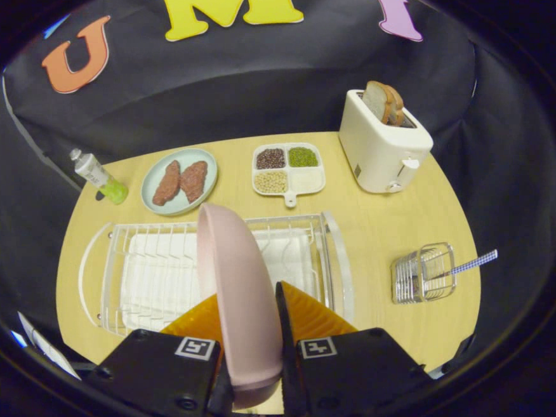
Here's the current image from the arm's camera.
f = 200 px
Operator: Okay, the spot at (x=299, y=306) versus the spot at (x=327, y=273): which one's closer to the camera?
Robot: the spot at (x=299, y=306)
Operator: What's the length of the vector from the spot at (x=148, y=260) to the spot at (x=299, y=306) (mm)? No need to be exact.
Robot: ~385 millimetres
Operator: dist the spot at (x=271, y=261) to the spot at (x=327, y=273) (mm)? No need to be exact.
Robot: ~103 millimetres
